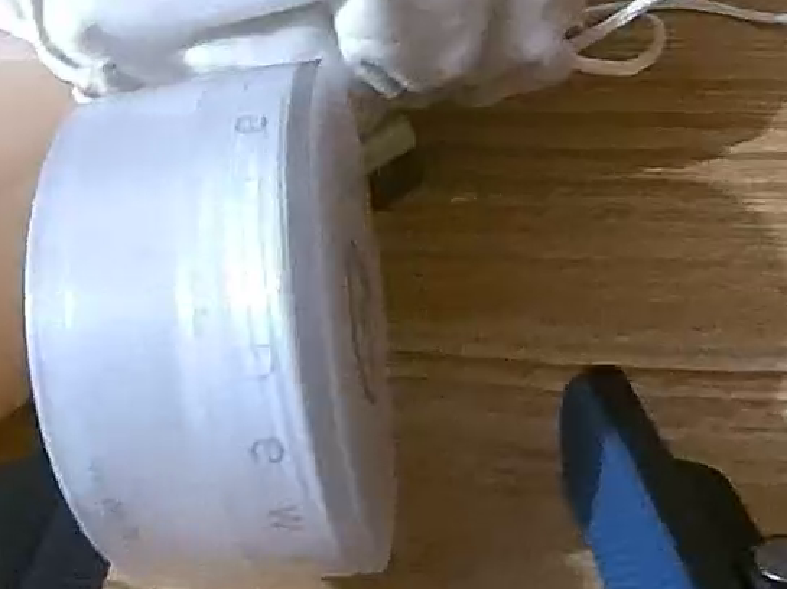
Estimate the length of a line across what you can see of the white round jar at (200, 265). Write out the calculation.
Real span ≈ 5.4 cm
Edge pixels: (188, 79), (222, 579)
Span in pixels = √((222 - 188)² + (579 - 79)²) = 501 px
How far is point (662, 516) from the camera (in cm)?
8.0
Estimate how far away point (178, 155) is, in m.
0.09
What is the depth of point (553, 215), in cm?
15.5
